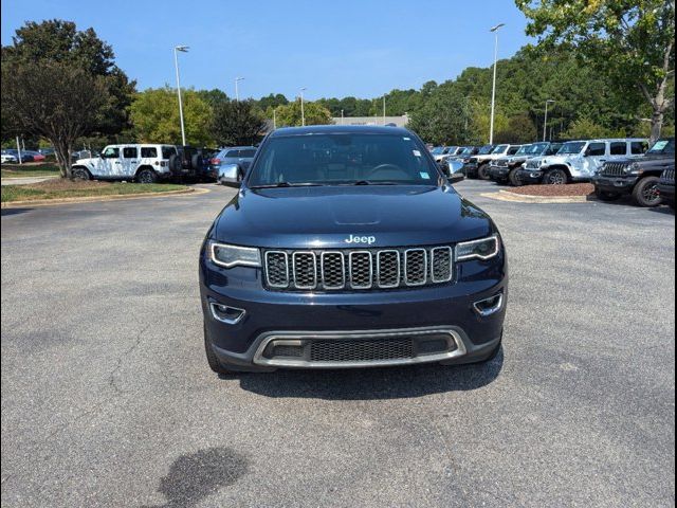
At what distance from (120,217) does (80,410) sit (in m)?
9.38

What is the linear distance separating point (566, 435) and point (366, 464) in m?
1.05

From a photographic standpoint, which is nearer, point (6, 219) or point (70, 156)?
point (6, 219)

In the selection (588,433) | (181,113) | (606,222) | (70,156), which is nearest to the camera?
(588,433)

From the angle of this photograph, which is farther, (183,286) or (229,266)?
(183,286)

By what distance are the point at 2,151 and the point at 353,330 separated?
6639 cm

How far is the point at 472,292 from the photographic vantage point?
2748 millimetres

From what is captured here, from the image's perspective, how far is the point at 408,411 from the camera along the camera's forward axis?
2922mm

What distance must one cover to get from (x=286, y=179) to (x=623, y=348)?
276 cm

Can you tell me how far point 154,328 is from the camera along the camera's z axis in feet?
14.0

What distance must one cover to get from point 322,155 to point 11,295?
11.0ft

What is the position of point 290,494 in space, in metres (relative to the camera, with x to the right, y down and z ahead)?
(-0.21, 1.04, 2.26)

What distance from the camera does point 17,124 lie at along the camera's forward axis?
1808 cm

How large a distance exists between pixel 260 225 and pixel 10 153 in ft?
199

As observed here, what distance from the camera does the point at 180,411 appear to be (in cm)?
295

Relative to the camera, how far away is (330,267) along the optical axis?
2.69m

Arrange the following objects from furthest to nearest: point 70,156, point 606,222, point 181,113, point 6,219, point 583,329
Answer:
point 181,113
point 70,156
point 606,222
point 583,329
point 6,219

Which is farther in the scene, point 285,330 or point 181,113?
point 181,113

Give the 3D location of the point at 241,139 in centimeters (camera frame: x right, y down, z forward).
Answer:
(-867, -1028, 4697)

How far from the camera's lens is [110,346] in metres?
3.89

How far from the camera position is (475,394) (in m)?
3.12

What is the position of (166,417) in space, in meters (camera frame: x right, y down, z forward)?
(-0.95, 0.90, 2.88)

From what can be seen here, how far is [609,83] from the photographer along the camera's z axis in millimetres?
18031
